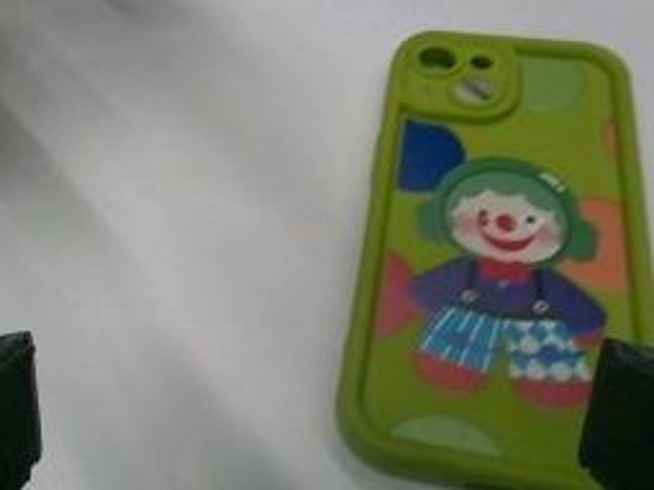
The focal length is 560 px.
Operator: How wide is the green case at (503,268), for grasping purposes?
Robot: roughly 7.4cm
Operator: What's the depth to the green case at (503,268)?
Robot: Around 15.0cm.
